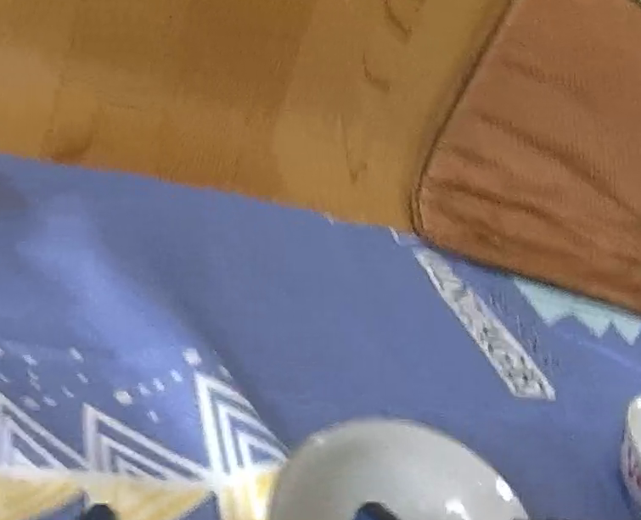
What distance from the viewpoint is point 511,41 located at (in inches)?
20.46

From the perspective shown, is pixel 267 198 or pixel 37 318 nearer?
pixel 37 318

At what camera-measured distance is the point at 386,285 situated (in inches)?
16.23

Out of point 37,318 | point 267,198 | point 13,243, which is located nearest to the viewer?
point 37,318

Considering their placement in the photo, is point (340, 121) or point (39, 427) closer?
point (39, 427)

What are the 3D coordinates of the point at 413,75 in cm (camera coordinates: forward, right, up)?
(53.3, 8.2, 16.1)

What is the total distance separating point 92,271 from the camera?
0.299m

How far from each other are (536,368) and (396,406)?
132mm

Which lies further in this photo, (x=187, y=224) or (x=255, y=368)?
(x=187, y=224)

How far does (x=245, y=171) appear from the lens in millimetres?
510

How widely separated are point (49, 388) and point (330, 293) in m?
0.186

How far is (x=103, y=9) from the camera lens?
441mm

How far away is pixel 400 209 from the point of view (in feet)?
1.834

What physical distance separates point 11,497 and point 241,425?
95 mm

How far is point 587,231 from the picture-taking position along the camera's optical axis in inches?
24.62

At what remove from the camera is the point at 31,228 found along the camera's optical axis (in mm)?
320

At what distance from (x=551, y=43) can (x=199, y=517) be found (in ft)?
1.651

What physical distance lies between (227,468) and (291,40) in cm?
37.4

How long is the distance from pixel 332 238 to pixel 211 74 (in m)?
0.168

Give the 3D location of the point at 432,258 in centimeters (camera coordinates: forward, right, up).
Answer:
(48.9, 8.7, 0.3)

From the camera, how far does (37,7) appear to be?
42.5 centimetres

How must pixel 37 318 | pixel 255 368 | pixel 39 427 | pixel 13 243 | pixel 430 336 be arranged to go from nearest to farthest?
pixel 39 427
pixel 37 318
pixel 255 368
pixel 13 243
pixel 430 336

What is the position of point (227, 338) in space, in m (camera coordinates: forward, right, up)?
(0.294, -0.044, -0.036)
